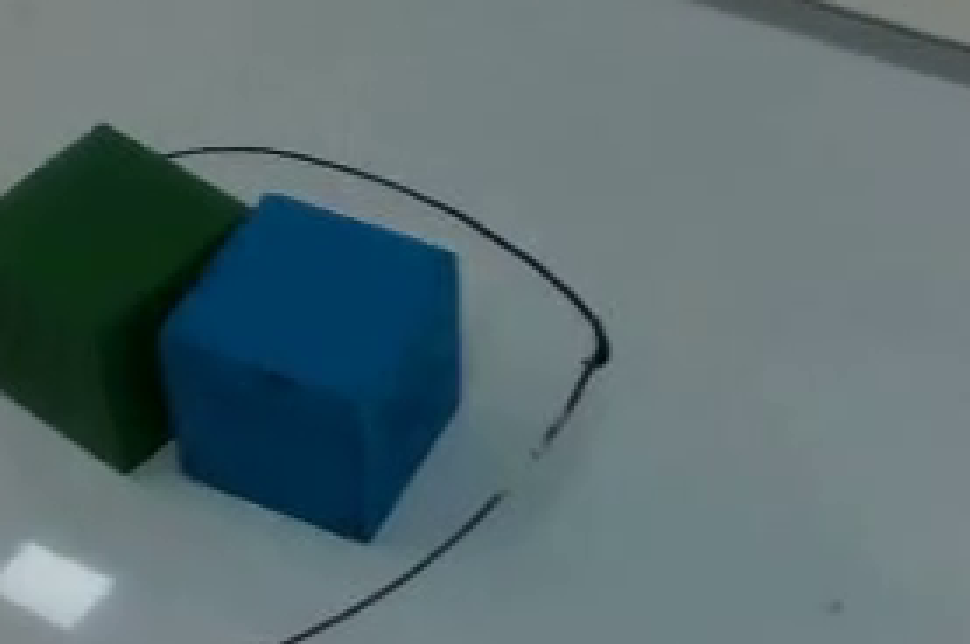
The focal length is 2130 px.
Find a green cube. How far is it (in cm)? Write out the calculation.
Position in the image: (89, 288)
Edges: (19, 404), (165, 157)
Span in the image = sqrt((165 - 19)**2 + (404 - 157)**2) = 287 px
Physical span ~ 6.7 cm
Depth = focal length * physical span / span in the image = 2130 * 6.7 / 287 = 49.7 cm
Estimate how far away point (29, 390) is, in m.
0.50
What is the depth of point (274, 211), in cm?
48.4
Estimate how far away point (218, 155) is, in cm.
57.5
